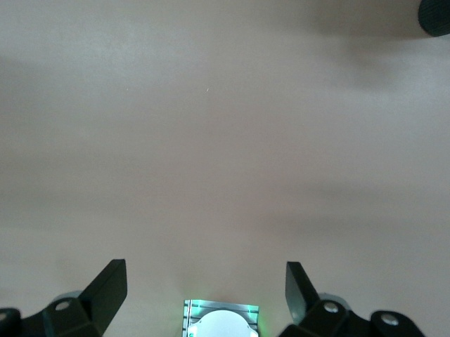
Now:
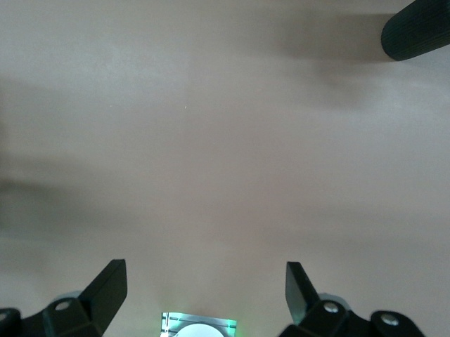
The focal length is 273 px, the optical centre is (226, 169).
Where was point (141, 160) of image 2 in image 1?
[161, 146]
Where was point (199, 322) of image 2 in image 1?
[221, 308]
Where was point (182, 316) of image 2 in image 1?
[204, 303]
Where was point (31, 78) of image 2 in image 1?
[41, 59]
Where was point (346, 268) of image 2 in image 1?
[370, 253]
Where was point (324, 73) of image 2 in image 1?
[355, 51]
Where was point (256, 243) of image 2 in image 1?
[280, 230]
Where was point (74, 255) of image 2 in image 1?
[93, 245]
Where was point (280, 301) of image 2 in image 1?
hidden
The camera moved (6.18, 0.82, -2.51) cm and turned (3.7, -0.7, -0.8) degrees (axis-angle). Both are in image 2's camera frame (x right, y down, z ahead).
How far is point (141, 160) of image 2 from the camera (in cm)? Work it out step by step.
Match in image 1: (161, 146)
Lens distortion: small
Corrected for the turn = (161, 146) rotated by (-3.7, 0.7, 0.8) degrees = (165, 163)
Shift in x = 165 - 141 = 24 px
Pixels from centre = 165 - 226 = -61 px
Depth = (focal length * move right - pixels from centre * move ahead) / shift = (273 * 6.18 - (-61) * (-2.51)) / 24 = (1687.14 - 153.11) / 24 = 1534.03 / 24 = 63.9 cm
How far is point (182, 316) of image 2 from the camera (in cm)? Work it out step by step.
Match in image 1: (204, 303)
Lens distortion: small
Corrected for the turn = (204, 303) rotated by (-3.7, 0.7, 0.8) degrees = (205, 325)
Shift in x = 205 - 182 = 23 px
Pixels from centre = 205 - 226 = -21 px
Depth = (focal length * move right - pixels from centre * move ahead) / shift = (273 * 6.18 - (-21) * (-2.51)) / 23 = (1687.14 - 52.71) / 23 = 1634.43 / 23 = 71.1 cm
